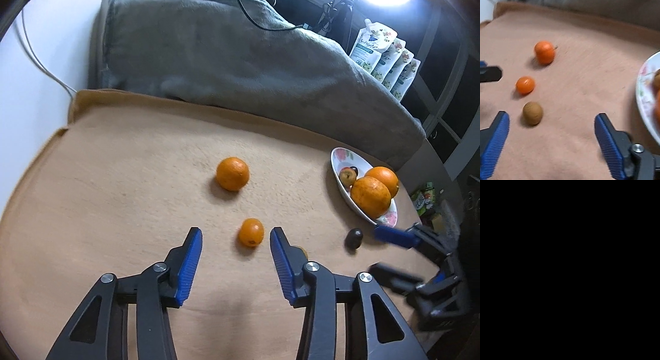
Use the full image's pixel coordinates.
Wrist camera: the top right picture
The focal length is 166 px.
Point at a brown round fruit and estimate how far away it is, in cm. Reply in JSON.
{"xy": [532, 113], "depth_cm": 18.6}
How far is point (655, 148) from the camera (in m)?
0.139
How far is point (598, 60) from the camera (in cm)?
25.2
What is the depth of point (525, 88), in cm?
22.4
